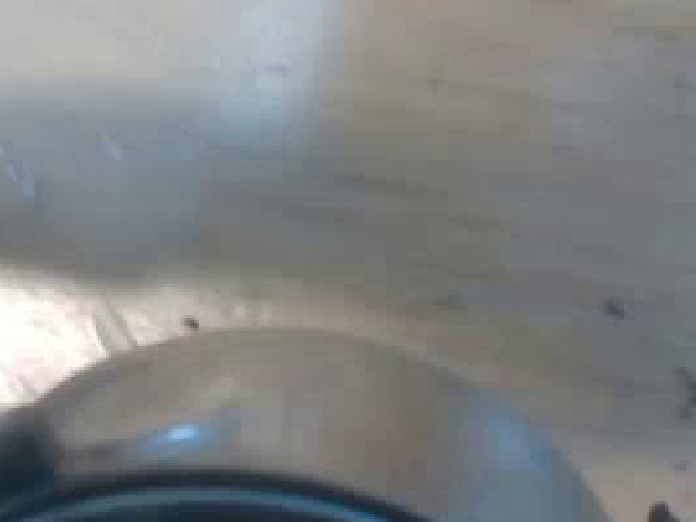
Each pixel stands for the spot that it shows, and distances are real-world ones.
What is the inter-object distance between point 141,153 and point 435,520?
107 millimetres

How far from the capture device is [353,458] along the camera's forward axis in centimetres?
10.5

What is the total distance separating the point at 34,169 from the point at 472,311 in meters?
0.06

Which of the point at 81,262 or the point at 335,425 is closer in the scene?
the point at 335,425

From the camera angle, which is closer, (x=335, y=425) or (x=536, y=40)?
(x=335, y=425)

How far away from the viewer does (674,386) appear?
19.9 cm

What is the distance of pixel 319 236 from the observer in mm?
199

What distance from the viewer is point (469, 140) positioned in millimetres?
195

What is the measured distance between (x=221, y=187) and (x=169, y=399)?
9.0 centimetres

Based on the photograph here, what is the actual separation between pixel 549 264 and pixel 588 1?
32 millimetres

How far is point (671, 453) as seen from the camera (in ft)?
0.66

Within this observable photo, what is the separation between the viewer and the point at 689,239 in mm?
195

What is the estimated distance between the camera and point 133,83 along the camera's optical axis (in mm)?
198

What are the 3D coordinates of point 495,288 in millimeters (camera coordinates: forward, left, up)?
(198, -18, -3)

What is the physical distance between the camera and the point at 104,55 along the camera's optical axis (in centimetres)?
19.7

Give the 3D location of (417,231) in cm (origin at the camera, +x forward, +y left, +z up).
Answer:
(19.8, -0.9, 0.4)

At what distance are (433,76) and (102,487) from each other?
108 millimetres

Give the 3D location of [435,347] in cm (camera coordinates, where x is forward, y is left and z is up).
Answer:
(20.1, -1.1, -1.1)

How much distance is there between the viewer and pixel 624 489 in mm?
202

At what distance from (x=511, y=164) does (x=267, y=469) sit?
0.10 m
